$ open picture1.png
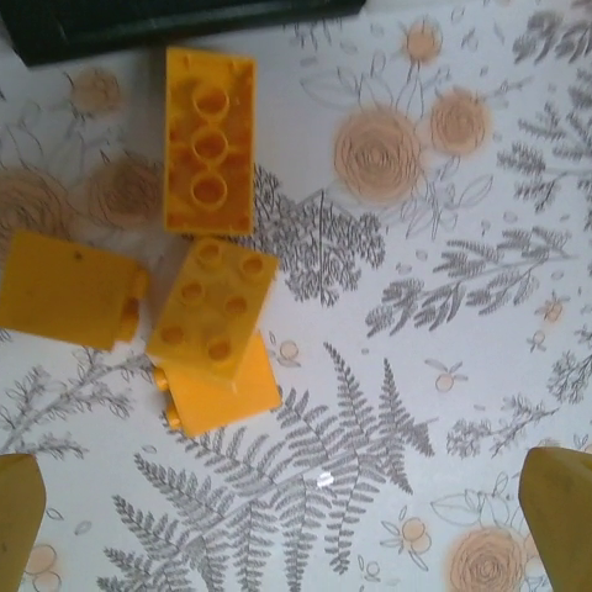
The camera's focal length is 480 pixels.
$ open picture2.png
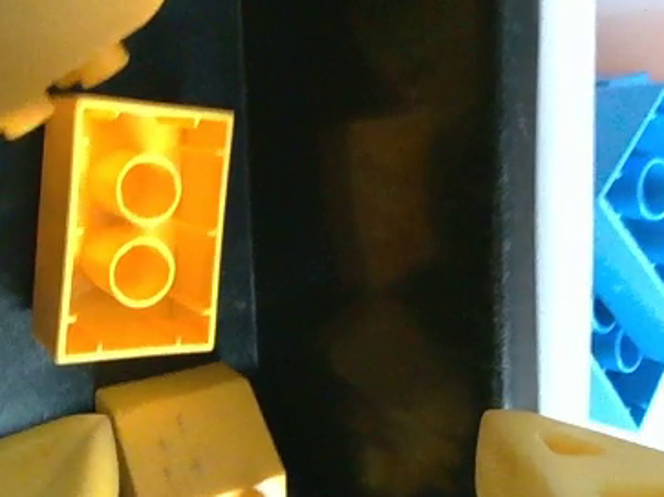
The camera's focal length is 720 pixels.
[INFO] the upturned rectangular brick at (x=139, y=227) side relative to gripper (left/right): Left
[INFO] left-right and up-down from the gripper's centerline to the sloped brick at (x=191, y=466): Left 2.1 cm; down 4.1 cm
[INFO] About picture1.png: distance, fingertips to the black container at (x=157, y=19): 14.4 cm
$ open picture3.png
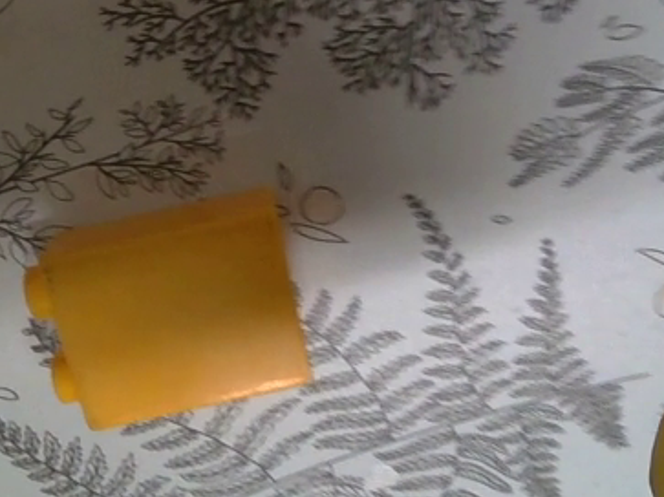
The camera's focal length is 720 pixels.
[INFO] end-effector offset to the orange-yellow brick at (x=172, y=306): Left 1.9 cm; up 0.5 cm; forward 2.3 cm
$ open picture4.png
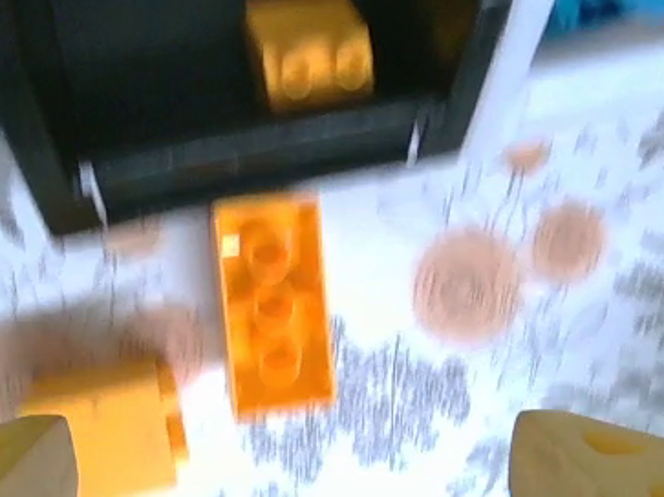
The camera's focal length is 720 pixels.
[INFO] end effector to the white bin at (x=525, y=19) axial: 10.5 cm
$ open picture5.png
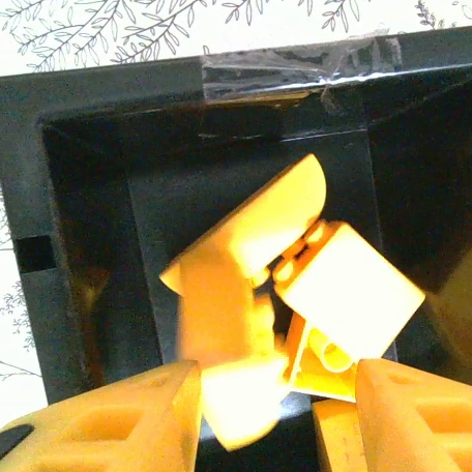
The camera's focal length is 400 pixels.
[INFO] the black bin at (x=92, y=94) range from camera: 8.2 cm
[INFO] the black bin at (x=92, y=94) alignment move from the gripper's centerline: Left 3.8 cm; up 6.1 cm
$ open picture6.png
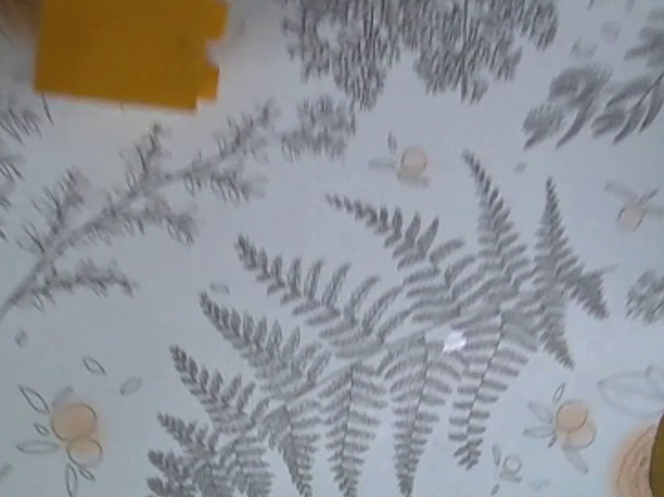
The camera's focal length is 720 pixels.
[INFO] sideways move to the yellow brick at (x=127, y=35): Left 3.9 cm
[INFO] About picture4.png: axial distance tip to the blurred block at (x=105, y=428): 7.6 cm
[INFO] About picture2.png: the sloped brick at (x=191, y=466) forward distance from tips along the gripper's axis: 3.4 cm
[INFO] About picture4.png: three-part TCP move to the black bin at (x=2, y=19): Left 5.9 cm; up 3.9 cm; forward 7.5 cm
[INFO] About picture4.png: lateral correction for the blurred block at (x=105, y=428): Left
